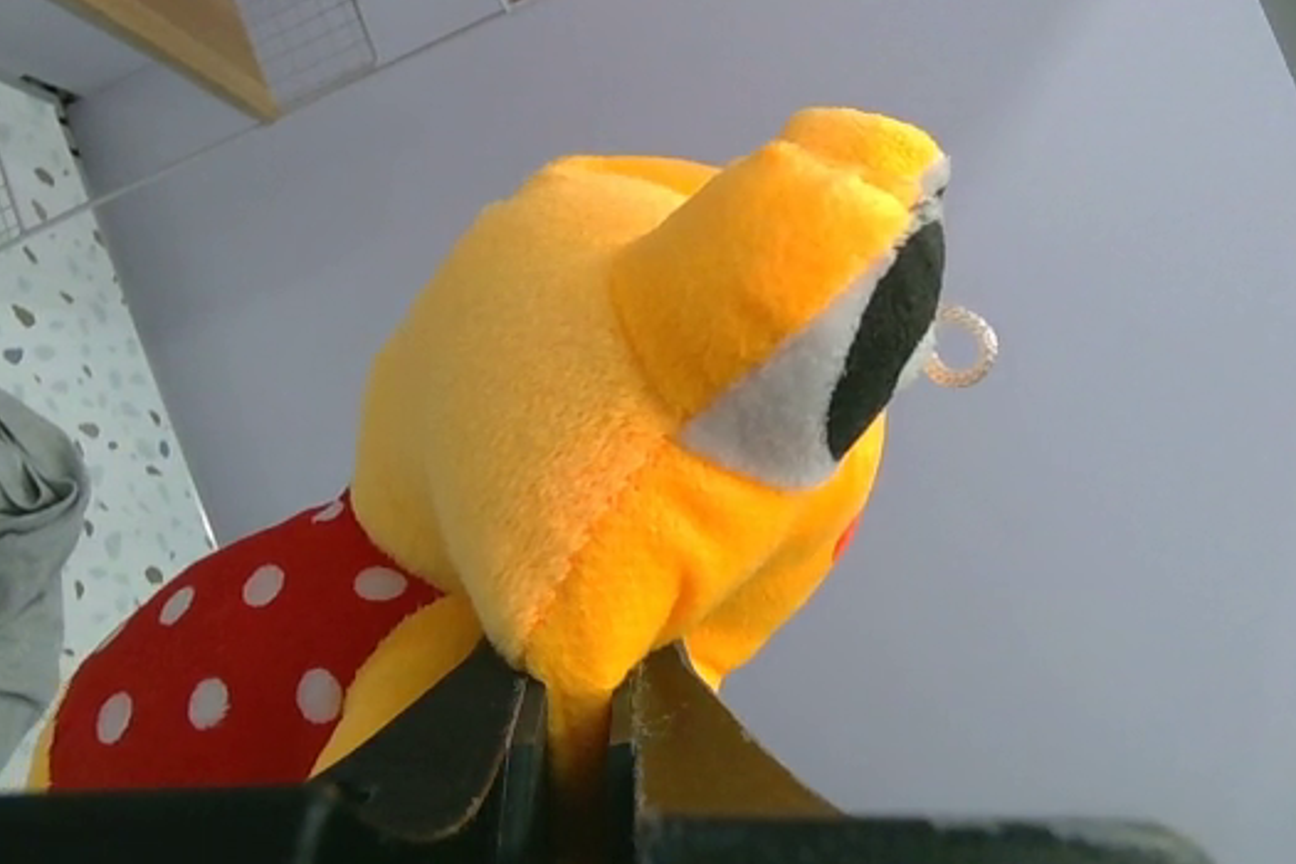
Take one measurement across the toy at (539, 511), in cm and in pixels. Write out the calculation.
Physical size ≈ 6.3 cm
Opposite edges: (374, 365), (725, 676)
Apparent size = √((725 - 374)² + (676 - 365)²) = 469 px
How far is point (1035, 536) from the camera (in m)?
0.770
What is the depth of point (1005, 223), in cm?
77.0
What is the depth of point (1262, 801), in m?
0.759
